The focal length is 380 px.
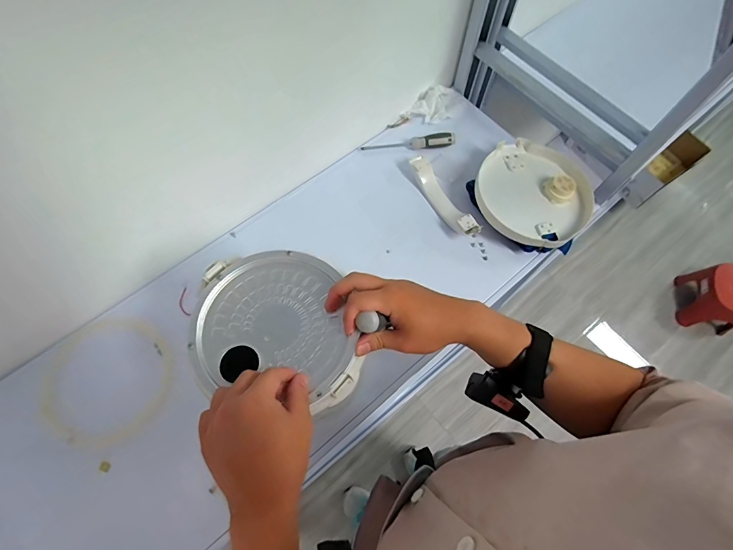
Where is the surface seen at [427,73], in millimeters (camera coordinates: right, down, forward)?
(125, -406, 783)

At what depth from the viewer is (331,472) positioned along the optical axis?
1.34 metres

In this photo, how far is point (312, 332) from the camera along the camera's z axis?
16.88 inches

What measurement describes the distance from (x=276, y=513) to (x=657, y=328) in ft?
6.33

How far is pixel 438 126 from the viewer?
791 mm

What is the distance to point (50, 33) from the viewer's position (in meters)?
0.64

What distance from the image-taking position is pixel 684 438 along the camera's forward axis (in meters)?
0.23

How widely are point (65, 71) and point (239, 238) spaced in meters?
0.38

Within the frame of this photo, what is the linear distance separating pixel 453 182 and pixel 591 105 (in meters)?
0.29

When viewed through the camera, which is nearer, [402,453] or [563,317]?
[402,453]

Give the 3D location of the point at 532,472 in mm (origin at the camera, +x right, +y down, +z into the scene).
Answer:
(133, 157, 292)

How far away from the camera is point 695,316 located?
5.204 ft

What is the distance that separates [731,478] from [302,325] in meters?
0.36

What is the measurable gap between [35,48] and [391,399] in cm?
135.1

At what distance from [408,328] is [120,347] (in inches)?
20.01

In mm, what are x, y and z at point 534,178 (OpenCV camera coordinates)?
(318, -180, 710)

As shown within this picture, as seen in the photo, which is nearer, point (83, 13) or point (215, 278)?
point (215, 278)

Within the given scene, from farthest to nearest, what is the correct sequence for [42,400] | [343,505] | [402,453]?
[402,453], [343,505], [42,400]

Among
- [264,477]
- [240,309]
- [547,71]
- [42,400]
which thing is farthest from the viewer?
[547,71]

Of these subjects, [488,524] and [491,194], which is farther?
[491,194]

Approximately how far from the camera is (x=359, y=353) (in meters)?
0.41

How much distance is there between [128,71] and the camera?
2.303ft

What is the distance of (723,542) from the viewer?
17.9 cm
